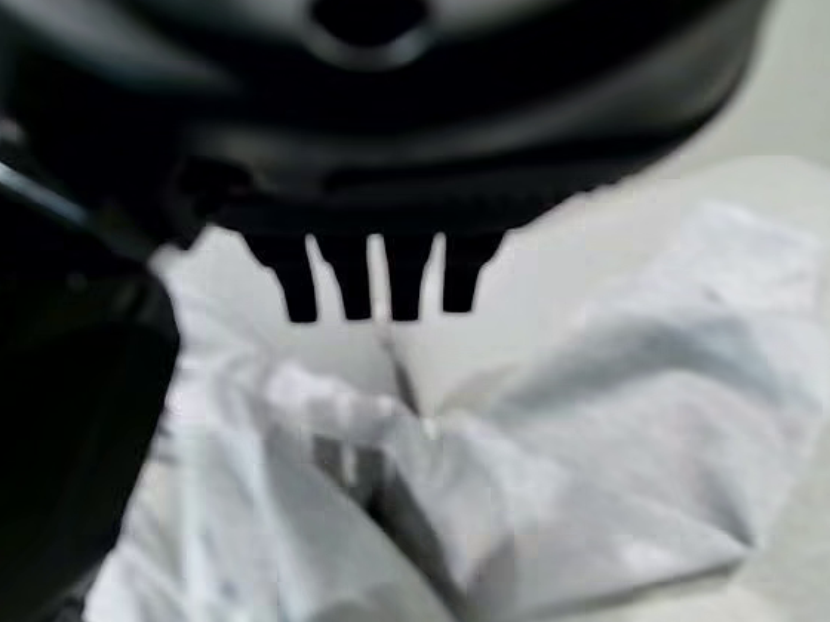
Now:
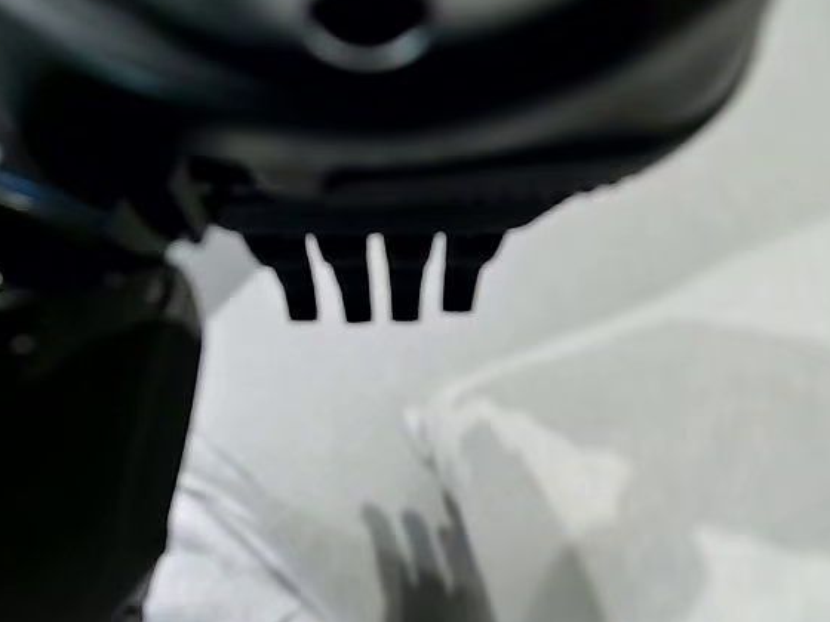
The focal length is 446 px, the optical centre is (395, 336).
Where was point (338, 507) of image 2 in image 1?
[308, 348]
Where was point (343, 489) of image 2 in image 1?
[311, 338]
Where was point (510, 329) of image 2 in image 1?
hidden
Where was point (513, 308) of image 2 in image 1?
hidden
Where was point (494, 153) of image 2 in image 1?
on the gripper
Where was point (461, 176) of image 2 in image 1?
on the gripper
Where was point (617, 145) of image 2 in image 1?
on the gripper
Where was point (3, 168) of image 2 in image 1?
on the gripper
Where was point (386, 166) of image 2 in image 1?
on the gripper
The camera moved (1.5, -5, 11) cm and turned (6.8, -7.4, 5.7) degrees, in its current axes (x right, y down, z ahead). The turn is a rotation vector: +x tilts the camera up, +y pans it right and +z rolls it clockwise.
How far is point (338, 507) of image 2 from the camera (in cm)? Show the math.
Same point in image 1: (308, 348)
Lens distortion: small
Corrected for the turn = (308, 348) rotated by (-6.8, 7.4, -5.7) degrees = (370, 406)
Disparity in y = 406 − 507 = -101 px
Pixels from centre = 406 − 336 = 70 px
Depth = (focal length × move down − pixels from centre × move ahead) ÷ disparity = (446 × (-5) − 70 × 11) ÷ (-101) = (-2230 − 770) ÷ (-101) = -3000 ÷ (-101) = 29.7 cm
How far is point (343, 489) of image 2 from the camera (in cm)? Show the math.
Same point in image 1: (311, 338)
Lens distortion: small
Corrected for the turn = (311, 338) rotated by (-6.8, 7.4, -5.7) degrees = (372, 396)
Disparity in y = 396 − 489 = -93 px
Pixels from centre = 396 − 336 = 60 px
Depth = (focal length × move down − pixels from centre × move ahead) ÷ disparity = (446 × (-5) − 60 × 11) ÷ (-93) = (-2230 − 660) ÷ (-93) = -2890 ÷ (-93) = 31.1 cm
